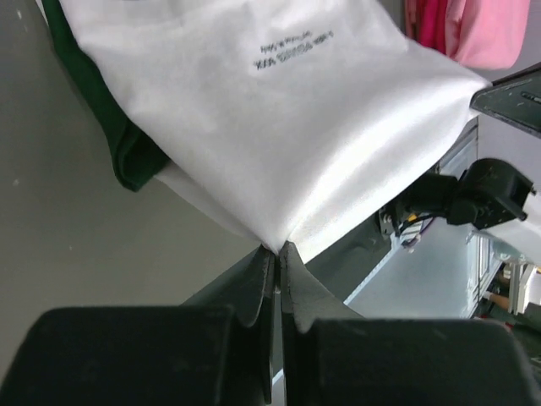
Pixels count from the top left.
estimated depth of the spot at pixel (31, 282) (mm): 206
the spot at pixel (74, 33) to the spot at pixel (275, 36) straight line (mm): 127
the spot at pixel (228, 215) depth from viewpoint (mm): 164
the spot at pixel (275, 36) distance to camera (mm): 237
